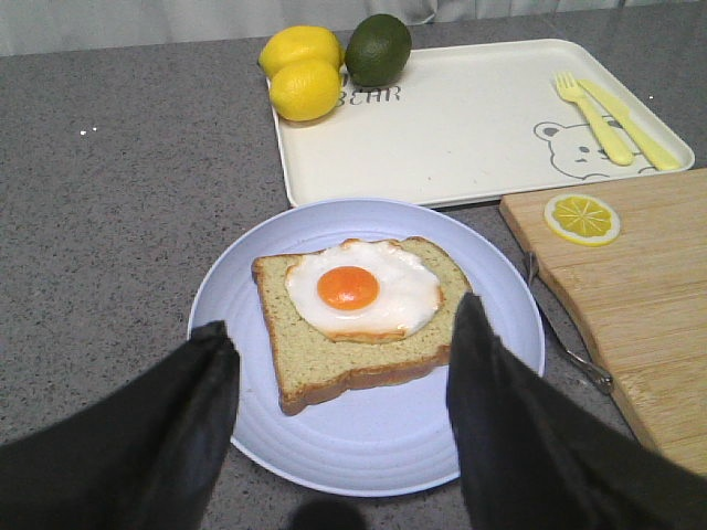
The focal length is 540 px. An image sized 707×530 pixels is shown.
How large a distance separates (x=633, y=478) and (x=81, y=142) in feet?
1.858

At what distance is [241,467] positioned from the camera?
0.310 meters

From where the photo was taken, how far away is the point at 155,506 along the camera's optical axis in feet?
0.248

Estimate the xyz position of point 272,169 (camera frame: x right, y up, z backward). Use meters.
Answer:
(-0.076, 0.066, -0.503)

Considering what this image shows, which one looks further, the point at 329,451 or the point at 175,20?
the point at 175,20

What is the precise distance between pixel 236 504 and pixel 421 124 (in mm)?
390

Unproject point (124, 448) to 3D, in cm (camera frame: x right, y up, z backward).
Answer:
(-2.9, -2.6, -6.8)

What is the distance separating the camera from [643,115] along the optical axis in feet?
1.824

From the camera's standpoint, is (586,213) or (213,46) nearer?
(586,213)

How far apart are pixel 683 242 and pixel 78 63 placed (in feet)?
2.137

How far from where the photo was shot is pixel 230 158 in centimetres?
51.5

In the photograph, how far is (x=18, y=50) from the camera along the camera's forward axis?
0.648m

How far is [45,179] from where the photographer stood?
0.491 meters

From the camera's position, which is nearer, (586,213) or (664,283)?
(664,283)

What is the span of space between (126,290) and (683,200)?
44.8cm

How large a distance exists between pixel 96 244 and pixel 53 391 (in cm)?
13.0

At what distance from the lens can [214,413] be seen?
3.82 inches

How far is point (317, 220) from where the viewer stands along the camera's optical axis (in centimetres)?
42.1

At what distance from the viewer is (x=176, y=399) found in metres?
0.082

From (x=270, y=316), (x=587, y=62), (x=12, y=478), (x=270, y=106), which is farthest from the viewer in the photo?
(x=587, y=62)

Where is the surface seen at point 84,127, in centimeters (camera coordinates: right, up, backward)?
(-27.1, 11.4, -54.9)

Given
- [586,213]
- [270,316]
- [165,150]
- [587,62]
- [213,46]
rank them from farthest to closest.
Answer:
[213,46], [587,62], [165,150], [586,213], [270,316]

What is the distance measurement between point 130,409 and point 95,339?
13.00 inches
